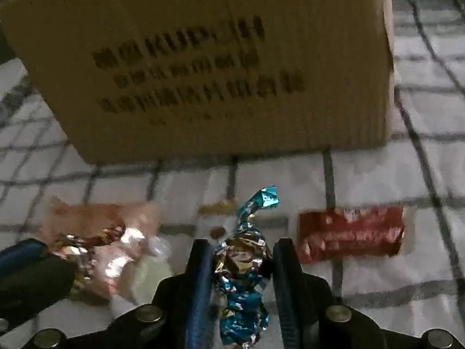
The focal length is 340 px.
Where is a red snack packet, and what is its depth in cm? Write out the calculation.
Position in the image: (350, 232)
Endpoints: (348, 208), (352, 256)
Size in pixels = √((352 - 348)² + (256 - 208)²) = 48 px
Real size ≈ 2.3 cm
Distance from the camera = focal length × real size / size in pixels = 340 × 2.3 / 48 = 16.3 cm
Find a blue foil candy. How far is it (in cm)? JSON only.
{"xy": [243, 290], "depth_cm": 10.6}
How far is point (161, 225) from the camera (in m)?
0.202
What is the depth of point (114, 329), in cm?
6.9
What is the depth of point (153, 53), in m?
0.174
